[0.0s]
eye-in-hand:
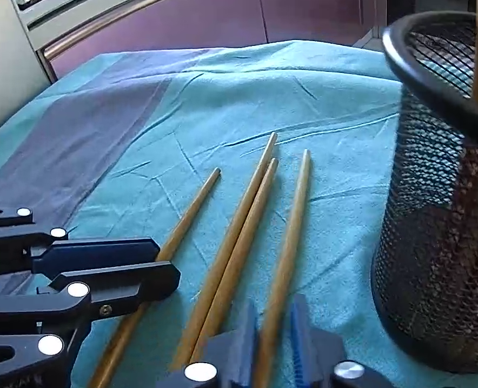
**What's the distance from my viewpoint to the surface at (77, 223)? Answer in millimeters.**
Around 182 millimeters.

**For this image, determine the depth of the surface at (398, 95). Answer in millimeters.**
Around 201 millimeters.

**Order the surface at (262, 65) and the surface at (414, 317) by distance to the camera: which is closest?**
The surface at (414, 317).

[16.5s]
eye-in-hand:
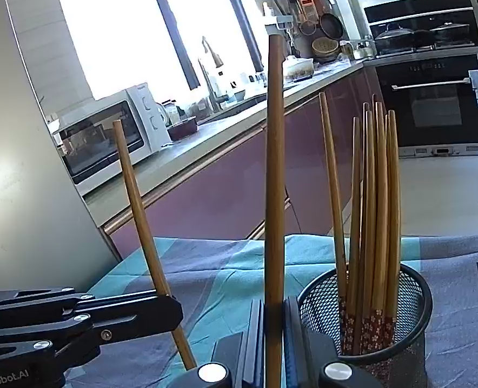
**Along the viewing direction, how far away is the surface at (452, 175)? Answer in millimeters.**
Around 1847 millimeters.

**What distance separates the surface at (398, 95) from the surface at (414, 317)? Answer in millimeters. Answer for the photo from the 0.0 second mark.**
Around 161 millimeters.

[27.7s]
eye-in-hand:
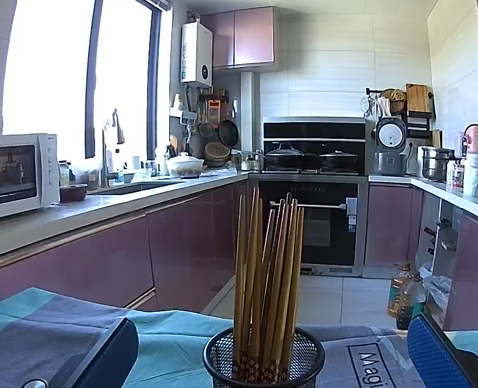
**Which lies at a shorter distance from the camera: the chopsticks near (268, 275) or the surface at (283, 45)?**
The chopsticks near (268, 275).

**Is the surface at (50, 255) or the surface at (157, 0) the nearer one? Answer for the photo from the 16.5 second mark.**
The surface at (50, 255).

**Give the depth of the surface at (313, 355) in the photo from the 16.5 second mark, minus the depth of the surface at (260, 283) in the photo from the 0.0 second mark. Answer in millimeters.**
-53 millimeters.

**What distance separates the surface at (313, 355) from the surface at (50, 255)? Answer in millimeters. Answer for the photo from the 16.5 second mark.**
Around 609 millimeters.

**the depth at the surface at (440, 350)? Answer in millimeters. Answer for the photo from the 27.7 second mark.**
Around 75 millimeters.

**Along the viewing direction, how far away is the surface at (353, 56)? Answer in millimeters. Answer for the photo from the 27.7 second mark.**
Around 2717 millimeters.

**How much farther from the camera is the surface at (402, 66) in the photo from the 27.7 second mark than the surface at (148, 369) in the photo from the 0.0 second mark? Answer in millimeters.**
2471 millimeters.

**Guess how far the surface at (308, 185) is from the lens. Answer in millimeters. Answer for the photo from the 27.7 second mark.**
Around 2483 millimeters.

